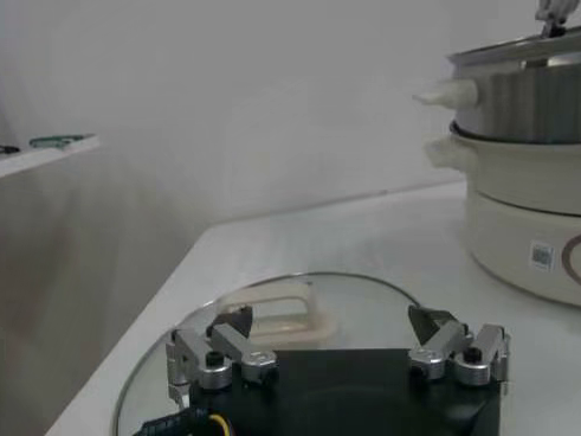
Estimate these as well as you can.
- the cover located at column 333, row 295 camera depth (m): 0.423
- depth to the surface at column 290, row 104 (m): 0.677
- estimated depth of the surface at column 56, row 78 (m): 0.710
